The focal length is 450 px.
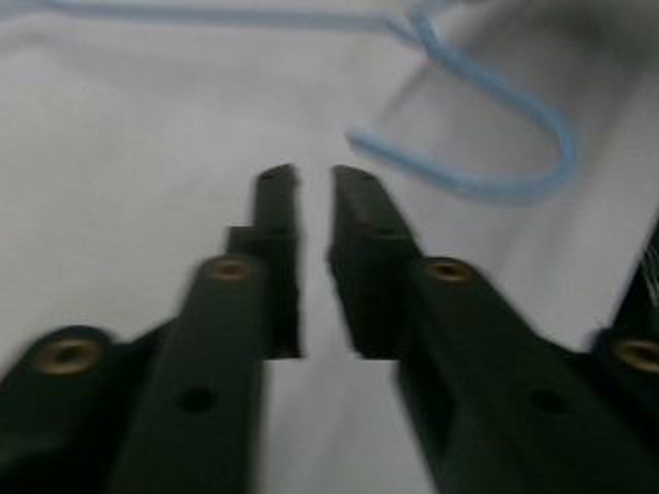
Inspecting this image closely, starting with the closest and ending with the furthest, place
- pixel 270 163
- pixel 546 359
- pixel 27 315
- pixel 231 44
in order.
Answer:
pixel 546 359 → pixel 27 315 → pixel 270 163 → pixel 231 44

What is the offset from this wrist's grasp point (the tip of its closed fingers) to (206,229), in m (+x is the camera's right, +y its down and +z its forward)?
(-0.041, -0.002, 0.059)

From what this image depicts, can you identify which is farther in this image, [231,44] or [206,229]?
[231,44]

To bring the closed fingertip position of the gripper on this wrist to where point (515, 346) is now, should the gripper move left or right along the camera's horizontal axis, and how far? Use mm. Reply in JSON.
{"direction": "right", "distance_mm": 31}

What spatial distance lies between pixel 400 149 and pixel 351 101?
0.106 ft

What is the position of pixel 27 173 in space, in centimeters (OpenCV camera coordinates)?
(-11.4, -2.8, 15.9)

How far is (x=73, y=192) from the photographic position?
0.525 feet

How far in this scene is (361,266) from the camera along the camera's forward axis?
0.290 feet

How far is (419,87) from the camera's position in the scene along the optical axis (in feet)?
0.724

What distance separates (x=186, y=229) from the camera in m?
0.165

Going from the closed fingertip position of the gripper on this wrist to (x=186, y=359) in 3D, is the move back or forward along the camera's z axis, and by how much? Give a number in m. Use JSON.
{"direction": "back", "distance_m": 0.049}

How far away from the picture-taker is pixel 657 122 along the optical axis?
0.812 feet

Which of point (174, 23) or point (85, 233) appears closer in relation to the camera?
point (85, 233)

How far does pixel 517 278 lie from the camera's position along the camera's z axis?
0.190m

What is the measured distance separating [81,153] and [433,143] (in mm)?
150

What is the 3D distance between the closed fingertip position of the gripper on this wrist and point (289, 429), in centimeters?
7.5

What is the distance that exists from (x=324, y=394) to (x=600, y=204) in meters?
0.157

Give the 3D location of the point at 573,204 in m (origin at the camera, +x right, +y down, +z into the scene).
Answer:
(0.110, -0.019, 0.213)

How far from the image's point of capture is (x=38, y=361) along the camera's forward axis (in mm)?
59

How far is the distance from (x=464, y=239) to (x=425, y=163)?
0.038m

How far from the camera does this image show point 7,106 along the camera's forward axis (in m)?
0.168

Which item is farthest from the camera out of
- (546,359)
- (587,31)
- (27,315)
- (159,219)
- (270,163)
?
(587,31)

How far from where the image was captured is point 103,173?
0.166 metres

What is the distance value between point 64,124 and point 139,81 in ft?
0.120

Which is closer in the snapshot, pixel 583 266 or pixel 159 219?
pixel 159 219

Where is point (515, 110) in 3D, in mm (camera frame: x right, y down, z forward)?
(91, -68, 229)

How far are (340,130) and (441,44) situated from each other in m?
0.083
